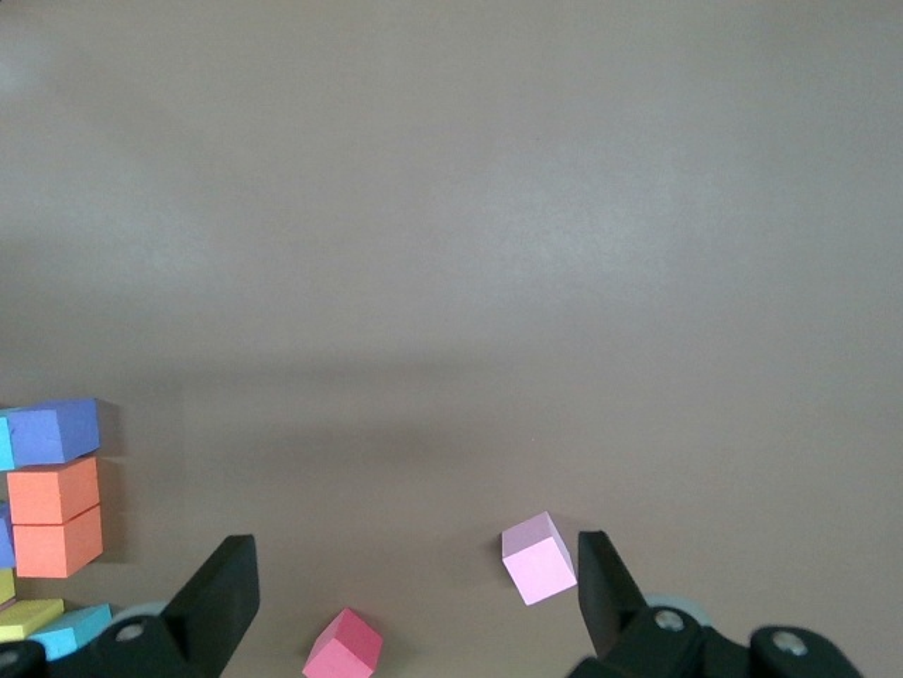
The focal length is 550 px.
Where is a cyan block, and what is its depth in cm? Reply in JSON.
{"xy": [67, 634], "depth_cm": 62.9}
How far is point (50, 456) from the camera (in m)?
0.60
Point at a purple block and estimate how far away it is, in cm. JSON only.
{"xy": [54, 431], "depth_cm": 59.6}
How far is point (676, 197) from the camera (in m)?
0.59
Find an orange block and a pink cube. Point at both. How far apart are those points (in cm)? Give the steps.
Orange block: pixel (48, 495), depth ≈ 60.3 cm
Pink cube: pixel (534, 551), depth ≈ 58.0 cm
Difference in the image plane ≈ 54.0 cm
Depth difference = 60.3 - 58.0 = 2.3 cm
Distance = sqrt(difference in the image plane^2 + depth difference^2) = sqrt(54.0^2 + 2.3^2) = 54.0 cm
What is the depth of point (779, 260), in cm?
58.9
